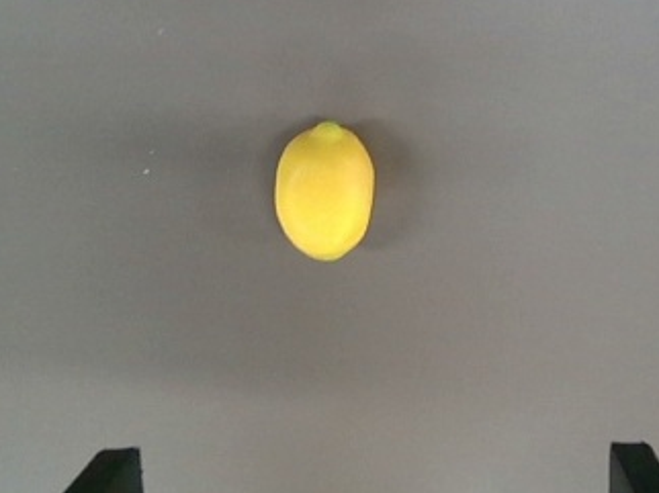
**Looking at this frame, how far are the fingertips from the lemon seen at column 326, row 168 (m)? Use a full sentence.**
From the end effector fingertips to the lemon seen at column 326, row 168 it is 0.333 meters.

